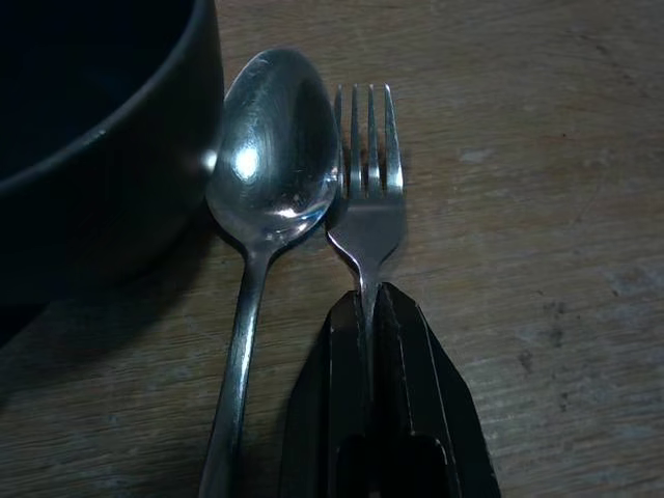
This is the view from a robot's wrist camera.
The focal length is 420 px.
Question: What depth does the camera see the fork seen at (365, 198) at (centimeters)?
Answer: Its depth is about 11.6 centimeters.

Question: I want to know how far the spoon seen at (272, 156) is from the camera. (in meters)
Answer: Roughly 0.115 meters from the viewpoint.

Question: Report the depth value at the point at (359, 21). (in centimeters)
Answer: Depth: 17.0 centimeters.

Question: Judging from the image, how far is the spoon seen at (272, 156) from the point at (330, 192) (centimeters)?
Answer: Estimated: 1.9 centimeters.

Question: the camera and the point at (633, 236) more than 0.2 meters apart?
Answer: no

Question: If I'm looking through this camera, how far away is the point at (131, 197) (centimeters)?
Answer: I'd estimate 7.5 centimeters.

